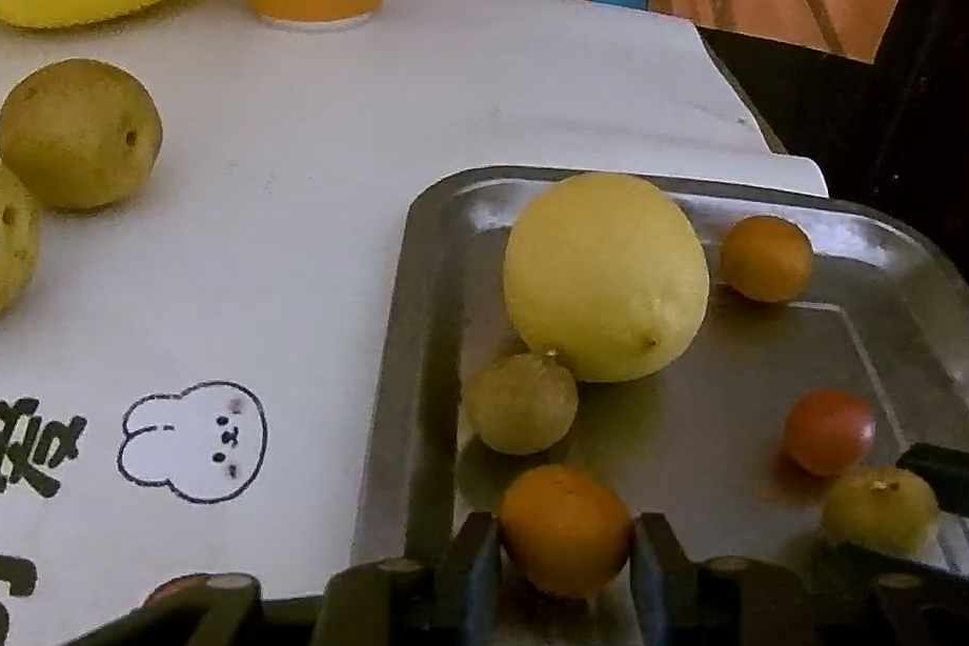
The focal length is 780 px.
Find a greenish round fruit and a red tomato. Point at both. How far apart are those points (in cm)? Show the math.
Greenish round fruit: pixel (522, 402), depth ≈ 18.7 cm
Red tomato: pixel (828, 431), depth ≈ 19.8 cm
Offset across the image ≈ 8.1 cm
Depth offset = 19.8 − 18.7 = 1.1 cm
Straight-line distance = √(offset across the image² + depth offset²) = √(8.1² + 1.1²) = 8.2 cm
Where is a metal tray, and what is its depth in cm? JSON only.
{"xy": [433, 286], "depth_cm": 22.8}
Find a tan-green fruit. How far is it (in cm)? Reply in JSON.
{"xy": [881, 507], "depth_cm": 17.0}
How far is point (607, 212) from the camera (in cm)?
19.9
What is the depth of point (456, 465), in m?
0.191
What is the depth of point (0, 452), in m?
0.161
